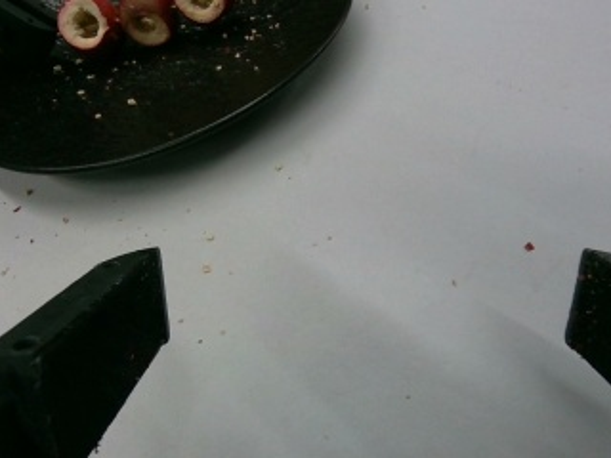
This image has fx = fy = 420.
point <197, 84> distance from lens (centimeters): 19.8
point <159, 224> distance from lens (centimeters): 16.6
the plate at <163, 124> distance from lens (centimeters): 17.7
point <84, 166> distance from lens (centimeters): 15.9
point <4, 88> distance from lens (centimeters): 22.3
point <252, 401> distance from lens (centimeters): 11.8
